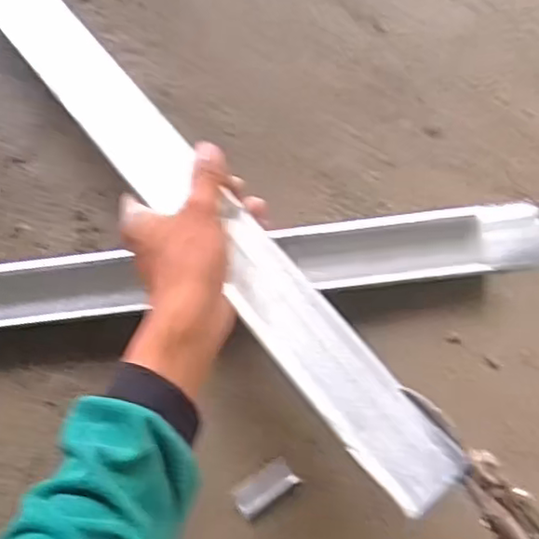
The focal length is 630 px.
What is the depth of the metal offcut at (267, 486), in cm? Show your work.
Edges: (237, 509), (290, 468)
Real size: about 5.1 cm
Apparent size = sqrt((290 - 237)^2 + (509 - 468)^2) = 67 px
Distance from the camera = focal length * real size / apparent size = 630 * 5.1 / 67 = 48.0 cm
